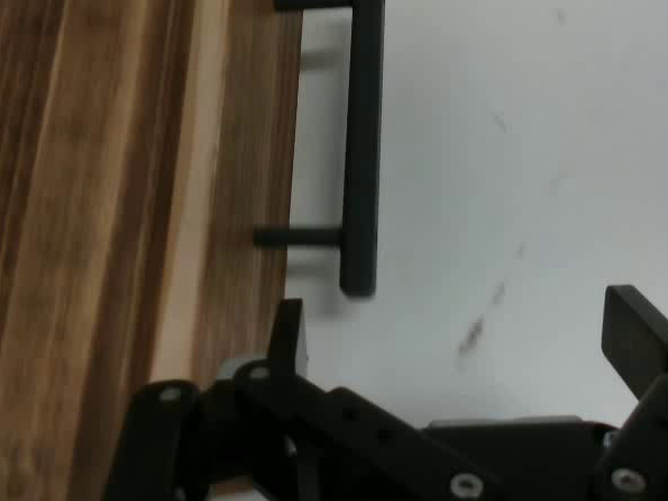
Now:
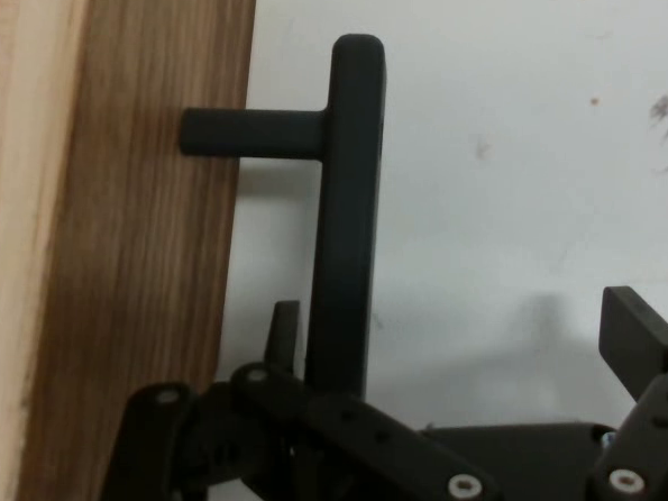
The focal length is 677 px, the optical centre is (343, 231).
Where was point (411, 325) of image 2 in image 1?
[525, 135]
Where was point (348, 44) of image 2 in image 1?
out of view
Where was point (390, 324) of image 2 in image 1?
[511, 136]
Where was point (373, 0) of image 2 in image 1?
out of view
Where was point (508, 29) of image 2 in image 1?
out of view
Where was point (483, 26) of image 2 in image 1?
out of view
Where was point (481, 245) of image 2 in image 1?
[567, 85]
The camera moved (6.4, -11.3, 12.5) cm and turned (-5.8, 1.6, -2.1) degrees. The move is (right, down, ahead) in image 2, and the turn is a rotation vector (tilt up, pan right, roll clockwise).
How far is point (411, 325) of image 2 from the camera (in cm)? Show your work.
In image 1: (525, 135)
Lens distortion: small
With the camera's turn undone = (525, 135) rotated by (5.8, -1.6, 2.1) degrees = (513, 71)
Shift in y = 71 − 325 = -254 px
Pixels from centre = 71 − 231 = -160 px
Depth = (focal length × move down − pixels from centre × move ahead) ÷ shift = (677 × (-11.3) − (-160) × 12.5) ÷ (-254) = (-7650.1 − (-2000)) ÷ (-254) = -5650.1 ÷ (-254) = 22.2 cm
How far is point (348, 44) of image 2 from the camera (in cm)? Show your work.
In image 1: out of view, so can't triangulate
Estimated depth ≈ 18.4 cm
